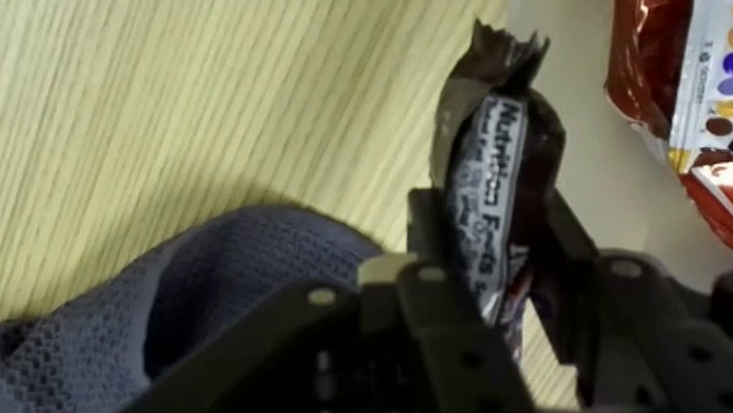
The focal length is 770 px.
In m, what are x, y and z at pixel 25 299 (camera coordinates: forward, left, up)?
(0.327, 0.145, -0.039)

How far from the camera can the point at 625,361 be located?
4.33 inches

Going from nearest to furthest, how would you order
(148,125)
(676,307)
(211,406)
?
(211,406), (676,307), (148,125)

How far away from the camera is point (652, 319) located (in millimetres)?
114

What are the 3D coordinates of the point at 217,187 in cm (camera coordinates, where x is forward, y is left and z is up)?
(30.0, 5.8, 0.8)

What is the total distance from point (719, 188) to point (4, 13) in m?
0.246

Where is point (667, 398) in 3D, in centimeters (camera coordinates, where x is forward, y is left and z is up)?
(9.4, -3.6, -2.3)

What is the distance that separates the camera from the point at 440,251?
5.55 inches

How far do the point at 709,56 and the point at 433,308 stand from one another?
0.106m

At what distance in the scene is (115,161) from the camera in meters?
0.298

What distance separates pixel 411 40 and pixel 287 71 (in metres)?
0.047

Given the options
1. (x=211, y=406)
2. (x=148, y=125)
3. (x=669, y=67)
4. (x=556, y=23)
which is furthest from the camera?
(x=148, y=125)

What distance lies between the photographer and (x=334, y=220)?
0.303 metres

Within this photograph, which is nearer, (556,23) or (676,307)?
(676,307)

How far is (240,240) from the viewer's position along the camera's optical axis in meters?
0.294

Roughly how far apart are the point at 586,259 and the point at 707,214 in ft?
0.304

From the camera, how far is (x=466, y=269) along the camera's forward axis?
149mm

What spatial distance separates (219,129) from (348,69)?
2.16 inches

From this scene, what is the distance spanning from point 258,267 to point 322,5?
102 millimetres

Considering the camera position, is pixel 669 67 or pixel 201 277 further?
pixel 201 277

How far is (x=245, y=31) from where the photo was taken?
0.274 m

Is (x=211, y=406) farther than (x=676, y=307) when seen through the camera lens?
No

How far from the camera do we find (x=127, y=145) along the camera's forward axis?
0.968 feet
